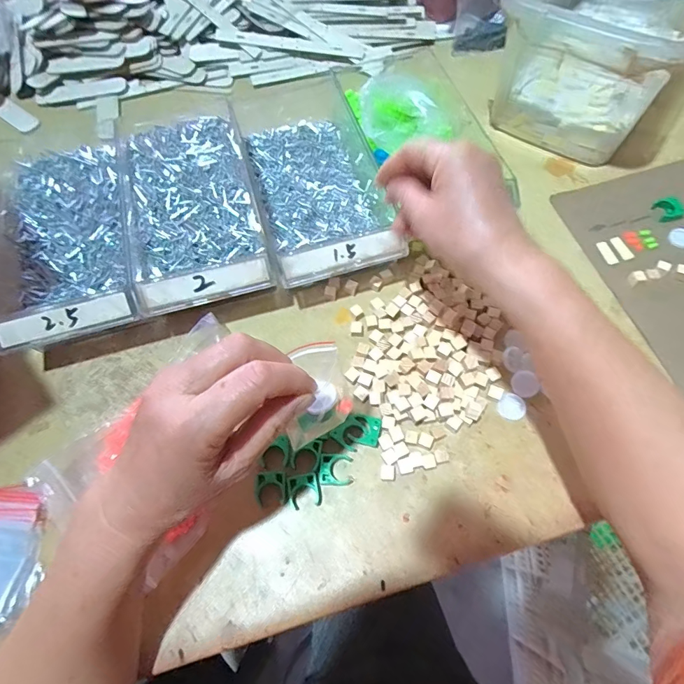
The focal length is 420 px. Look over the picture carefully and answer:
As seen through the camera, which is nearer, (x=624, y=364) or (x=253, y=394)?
(x=253, y=394)

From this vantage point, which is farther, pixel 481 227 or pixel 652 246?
pixel 652 246

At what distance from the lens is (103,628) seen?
233 mm

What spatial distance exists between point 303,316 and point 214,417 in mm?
230

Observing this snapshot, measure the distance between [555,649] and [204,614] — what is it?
2.332ft

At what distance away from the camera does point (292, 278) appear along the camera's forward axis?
370 mm

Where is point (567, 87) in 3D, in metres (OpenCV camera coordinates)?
(0.274, -0.309, 0.506)

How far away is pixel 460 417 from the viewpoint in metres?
0.36

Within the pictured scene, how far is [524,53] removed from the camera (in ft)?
1.39

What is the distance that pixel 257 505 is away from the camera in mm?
336

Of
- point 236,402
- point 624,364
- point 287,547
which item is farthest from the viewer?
point 287,547

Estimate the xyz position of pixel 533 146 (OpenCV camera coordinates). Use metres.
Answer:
(0.234, -0.238, 0.508)

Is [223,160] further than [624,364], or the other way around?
[223,160]

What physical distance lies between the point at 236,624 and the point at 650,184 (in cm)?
59.7

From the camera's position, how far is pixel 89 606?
0.741 ft

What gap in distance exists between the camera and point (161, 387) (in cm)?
21.0

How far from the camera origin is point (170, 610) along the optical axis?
31.0 centimetres

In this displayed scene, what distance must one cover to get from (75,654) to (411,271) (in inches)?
15.10

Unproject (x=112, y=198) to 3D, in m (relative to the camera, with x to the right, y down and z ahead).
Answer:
(-0.235, -0.147, 0.428)

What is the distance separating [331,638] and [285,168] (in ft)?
1.79

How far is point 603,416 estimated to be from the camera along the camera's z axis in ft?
0.78

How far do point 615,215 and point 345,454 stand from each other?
0.39 meters

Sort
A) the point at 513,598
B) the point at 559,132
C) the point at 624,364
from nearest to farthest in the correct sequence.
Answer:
the point at 624,364, the point at 559,132, the point at 513,598
